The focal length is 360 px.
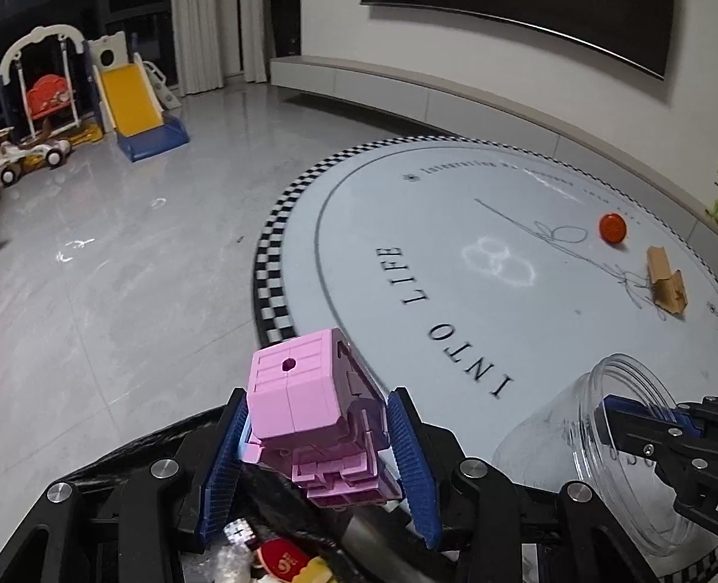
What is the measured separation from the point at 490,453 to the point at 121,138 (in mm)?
2383

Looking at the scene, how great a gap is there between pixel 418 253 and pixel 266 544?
0.47m

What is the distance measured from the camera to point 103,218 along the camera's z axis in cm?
119.6

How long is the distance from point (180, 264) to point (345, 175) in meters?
0.72

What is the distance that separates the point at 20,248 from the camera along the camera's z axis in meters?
1.04

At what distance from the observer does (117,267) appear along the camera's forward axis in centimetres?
97.7

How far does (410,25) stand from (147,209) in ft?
5.61

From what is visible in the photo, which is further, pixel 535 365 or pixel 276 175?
pixel 276 175

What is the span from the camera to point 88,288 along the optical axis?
0.90m

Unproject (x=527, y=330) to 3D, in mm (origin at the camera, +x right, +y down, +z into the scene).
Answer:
(152, 33, 303)

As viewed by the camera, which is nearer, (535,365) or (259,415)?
(259,415)

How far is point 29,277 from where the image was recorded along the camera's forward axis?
0.91 m

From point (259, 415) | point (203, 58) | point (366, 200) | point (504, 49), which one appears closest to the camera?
point (259, 415)

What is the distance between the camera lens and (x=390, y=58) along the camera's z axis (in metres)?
1.91

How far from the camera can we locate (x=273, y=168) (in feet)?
5.03

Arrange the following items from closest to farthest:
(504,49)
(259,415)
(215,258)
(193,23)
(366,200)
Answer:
(259,415) → (366,200) → (215,258) → (504,49) → (193,23)

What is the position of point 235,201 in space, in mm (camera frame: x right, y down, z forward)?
(-458, -346, 1295)

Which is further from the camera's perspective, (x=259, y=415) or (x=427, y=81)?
(x=427, y=81)

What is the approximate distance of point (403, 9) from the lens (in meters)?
1.64

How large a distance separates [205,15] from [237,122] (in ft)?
5.52

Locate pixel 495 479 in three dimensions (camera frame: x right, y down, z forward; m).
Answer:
(0.033, 0.042, 0.072)

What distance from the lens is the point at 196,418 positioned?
0.42 m

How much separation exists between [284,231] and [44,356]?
2.756 ft
